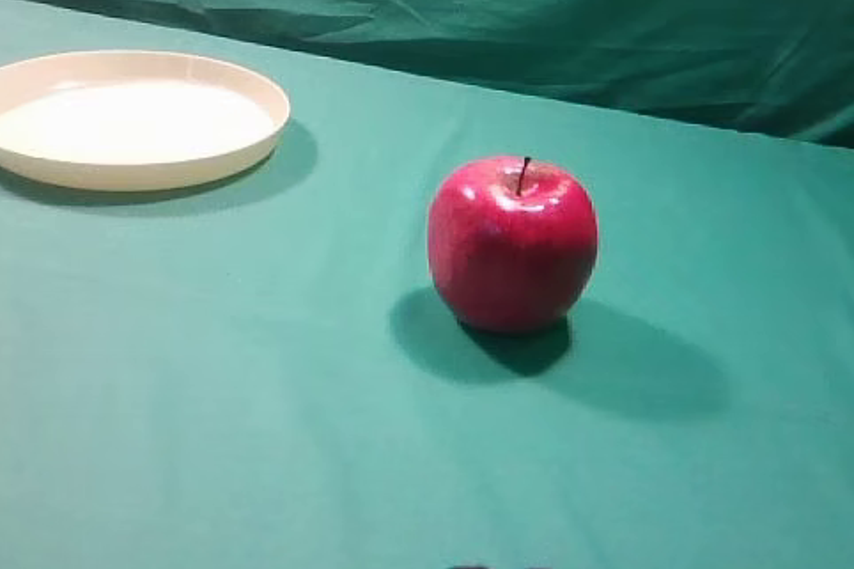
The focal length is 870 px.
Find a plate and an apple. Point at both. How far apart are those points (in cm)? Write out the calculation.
Plate: pixel (119, 117), depth: about 55.6 cm
Apple: pixel (514, 227), depth: about 37.1 cm
Offset in the image plane: about 26.5 cm
Depth offset = 55.6 - 37.1 = 18.5 cm
Distance = sqrt(offset in the image plane^2 + depth offset^2) = sqrt(26.5^2 + 18.5^2) = 32.3 cm
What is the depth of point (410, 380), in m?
0.38
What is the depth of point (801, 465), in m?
0.36
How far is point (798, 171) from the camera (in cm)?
61.4
